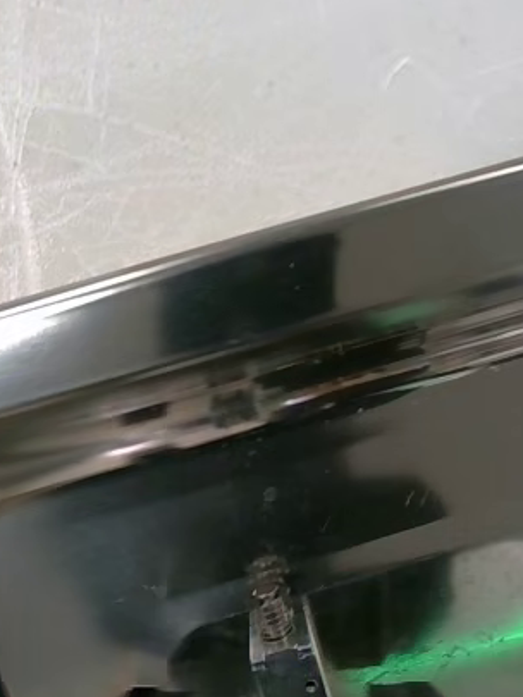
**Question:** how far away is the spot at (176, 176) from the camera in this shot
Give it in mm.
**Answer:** About 105 mm.

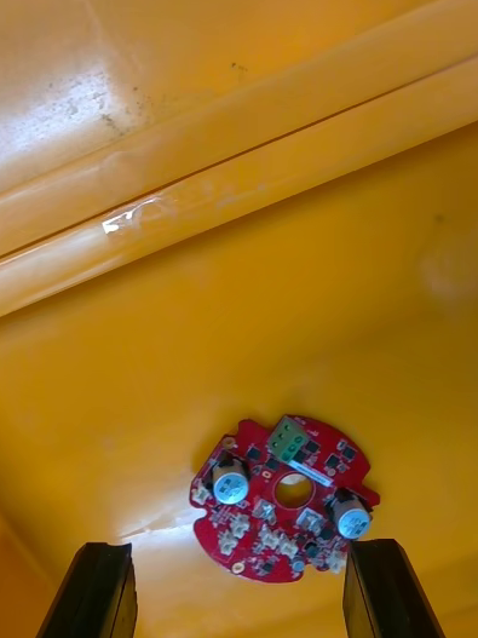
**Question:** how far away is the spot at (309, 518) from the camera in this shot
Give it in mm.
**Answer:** About 234 mm.

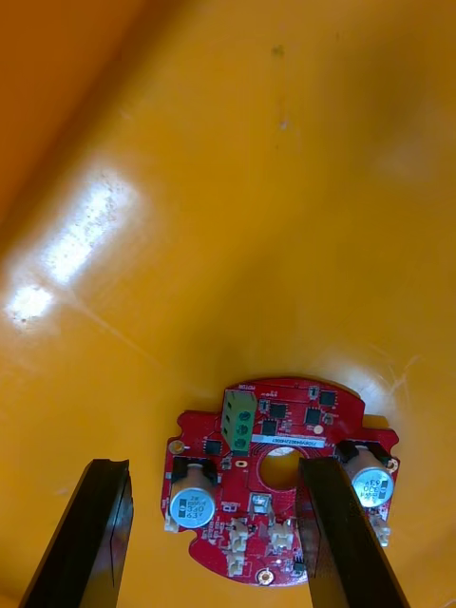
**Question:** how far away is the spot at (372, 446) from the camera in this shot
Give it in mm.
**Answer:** About 142 mm.

